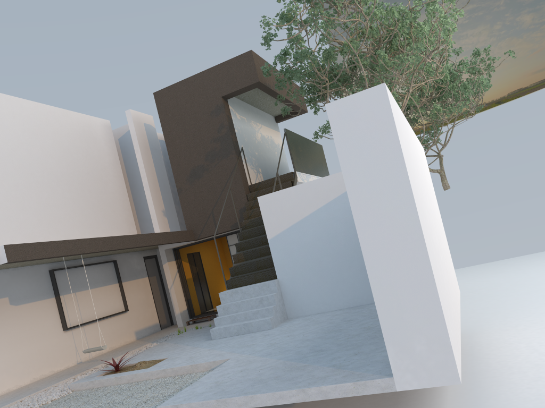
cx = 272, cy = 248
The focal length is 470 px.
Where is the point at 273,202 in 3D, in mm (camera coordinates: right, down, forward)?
(14, -817, 8296)

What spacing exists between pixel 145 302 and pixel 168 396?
7.17 meters

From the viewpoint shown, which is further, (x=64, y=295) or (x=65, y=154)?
(x=65, y=154)

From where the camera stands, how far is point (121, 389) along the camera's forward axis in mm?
6399

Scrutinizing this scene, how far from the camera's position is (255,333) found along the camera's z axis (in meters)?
7.62

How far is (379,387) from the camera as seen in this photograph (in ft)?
12.4

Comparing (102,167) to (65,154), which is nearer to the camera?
(65,154)

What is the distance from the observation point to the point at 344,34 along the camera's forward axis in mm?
21708

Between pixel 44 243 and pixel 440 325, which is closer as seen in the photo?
pixel 440 325

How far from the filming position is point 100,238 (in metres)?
8.48

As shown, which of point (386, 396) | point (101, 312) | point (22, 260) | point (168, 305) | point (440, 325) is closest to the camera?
point (440, 325)

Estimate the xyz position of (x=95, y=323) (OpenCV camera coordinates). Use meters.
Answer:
(-3.96, 1.68, 10.50)

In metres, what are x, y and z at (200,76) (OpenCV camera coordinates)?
(-1.68, -4.02, 11.00)

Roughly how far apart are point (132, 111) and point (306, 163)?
4.76 metres

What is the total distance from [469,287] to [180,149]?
781 cm

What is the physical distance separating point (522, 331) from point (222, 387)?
4566mm

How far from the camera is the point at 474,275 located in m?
13.1

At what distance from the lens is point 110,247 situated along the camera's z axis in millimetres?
8666

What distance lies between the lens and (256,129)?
12.4 metres

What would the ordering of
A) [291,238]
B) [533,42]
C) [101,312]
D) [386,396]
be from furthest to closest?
1. [533,42]
2. [101,312]
3. [291,238]
4. [386,396]

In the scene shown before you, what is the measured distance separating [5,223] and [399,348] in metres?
8.22

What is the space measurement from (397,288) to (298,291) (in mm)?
4638

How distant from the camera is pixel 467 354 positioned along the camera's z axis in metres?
6.33
